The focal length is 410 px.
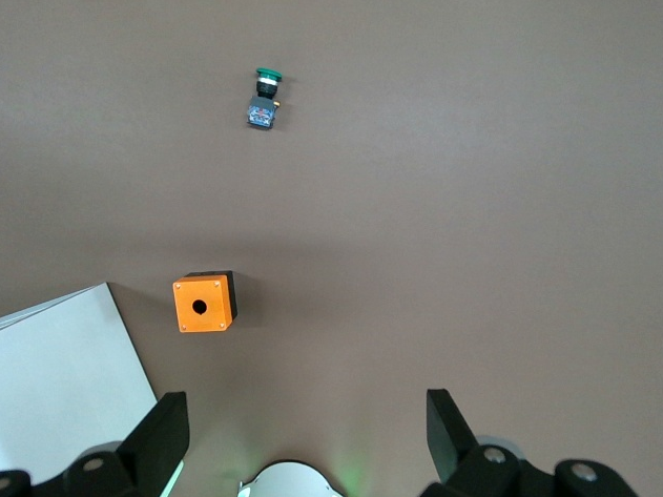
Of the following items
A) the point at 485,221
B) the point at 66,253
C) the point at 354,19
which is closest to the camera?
the point at 354,19

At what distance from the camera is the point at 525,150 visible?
1.952ft

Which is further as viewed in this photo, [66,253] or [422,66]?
[66,253]

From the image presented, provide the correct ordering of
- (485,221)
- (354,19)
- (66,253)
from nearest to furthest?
(354,19)
(485,221)
(66,253)

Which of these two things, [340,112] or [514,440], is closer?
[340,112]

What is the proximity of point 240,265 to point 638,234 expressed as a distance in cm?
61.5

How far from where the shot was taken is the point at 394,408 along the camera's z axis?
682mm

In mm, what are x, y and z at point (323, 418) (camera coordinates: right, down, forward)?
(-14, 291, 693)

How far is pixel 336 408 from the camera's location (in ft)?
2.257

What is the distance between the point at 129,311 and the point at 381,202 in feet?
1.478

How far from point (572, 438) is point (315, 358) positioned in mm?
454

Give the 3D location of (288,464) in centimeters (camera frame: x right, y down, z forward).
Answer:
(-7.5, 37.4, 69.8)

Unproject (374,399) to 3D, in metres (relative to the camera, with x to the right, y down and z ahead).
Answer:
(0.072, 0.255, 0.681)

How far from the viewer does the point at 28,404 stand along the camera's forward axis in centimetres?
45.0

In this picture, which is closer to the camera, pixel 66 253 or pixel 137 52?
pixel 137 52

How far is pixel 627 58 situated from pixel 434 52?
0.270 metres

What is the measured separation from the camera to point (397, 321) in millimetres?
654

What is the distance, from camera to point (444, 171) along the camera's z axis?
60.7cm

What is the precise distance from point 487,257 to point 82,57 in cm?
68.1

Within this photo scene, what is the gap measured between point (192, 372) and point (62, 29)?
56.3 centimetres

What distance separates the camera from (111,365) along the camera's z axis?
0.611 m

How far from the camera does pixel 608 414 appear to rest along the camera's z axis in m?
0.664

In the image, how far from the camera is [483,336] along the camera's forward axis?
2.136 ft
